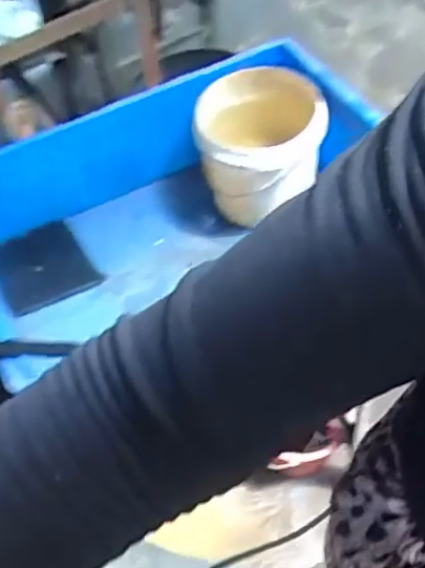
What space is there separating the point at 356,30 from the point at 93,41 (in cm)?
110.9

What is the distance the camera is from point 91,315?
0.88m

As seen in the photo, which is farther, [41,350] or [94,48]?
[94,48]

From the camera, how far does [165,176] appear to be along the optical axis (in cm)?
99.9

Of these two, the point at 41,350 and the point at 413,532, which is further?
the point at 41,350

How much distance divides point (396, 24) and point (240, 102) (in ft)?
6.54

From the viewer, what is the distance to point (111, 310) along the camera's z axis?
0.88 metres

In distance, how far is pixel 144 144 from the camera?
94.8 cm

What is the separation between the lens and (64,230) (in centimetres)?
95.1

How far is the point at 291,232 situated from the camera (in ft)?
0.75

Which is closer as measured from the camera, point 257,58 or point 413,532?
point 413,532

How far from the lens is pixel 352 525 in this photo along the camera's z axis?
264 millimetres

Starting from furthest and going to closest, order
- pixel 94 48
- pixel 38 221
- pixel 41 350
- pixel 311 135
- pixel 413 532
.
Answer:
pixel 94 48, pixel 38 221, pixel 311 135, pixel 41 350, pixel 413 532

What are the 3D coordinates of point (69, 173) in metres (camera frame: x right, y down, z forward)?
(-0.192, -0.147, 0.912)

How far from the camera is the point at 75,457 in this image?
0.860 feet

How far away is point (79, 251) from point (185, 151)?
211mm

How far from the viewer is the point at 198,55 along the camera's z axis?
2113 millimetres

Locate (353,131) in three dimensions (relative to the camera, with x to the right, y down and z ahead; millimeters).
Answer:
(182, -195, 874)

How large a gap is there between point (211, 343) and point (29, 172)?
0.69 metres

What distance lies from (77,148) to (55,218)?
0.11 meters

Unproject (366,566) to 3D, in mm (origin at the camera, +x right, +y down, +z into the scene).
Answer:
(59, 109, 246)

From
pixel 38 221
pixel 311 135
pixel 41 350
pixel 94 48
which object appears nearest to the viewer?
pixel 41 350

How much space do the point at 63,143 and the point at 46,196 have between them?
79 millimetres
